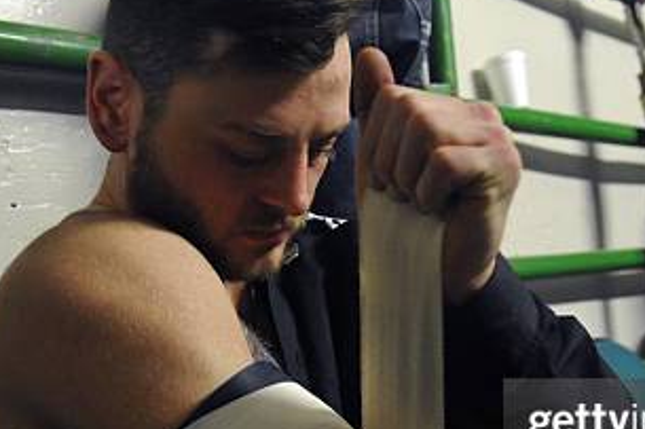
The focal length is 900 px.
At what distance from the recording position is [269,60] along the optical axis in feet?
2.25

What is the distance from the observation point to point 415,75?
4.16 feet

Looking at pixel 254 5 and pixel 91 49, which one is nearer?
pixel 254 5

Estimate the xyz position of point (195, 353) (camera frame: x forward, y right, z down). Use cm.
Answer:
(59, -8, 9)

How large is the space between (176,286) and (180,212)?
0.11 metres

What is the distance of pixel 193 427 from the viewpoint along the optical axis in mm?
556

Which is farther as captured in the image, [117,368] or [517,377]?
[517,377]

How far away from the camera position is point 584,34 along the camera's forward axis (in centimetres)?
195

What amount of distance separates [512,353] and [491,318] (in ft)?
0.13

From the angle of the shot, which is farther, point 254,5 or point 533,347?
point 533,347

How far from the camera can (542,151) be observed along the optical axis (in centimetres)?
175

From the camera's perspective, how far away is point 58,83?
39.0 inches

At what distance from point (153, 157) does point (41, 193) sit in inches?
11.4

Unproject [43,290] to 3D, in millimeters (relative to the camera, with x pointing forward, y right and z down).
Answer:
(627, -189, 53)

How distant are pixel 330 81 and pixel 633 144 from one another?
1.30m

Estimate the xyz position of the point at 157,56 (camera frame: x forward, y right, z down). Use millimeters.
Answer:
(710, -124, -119)

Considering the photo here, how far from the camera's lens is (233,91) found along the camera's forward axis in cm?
69

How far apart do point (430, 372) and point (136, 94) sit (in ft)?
1.06

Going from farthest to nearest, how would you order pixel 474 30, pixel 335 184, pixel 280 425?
pixel 474 30, pixel 335 184, pixel 280 425

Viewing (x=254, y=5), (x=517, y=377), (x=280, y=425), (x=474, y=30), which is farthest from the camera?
(x=474, y=30)

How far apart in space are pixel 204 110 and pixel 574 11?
4.63 ft

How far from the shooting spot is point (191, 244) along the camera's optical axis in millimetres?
716

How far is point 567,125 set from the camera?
64.5 inches
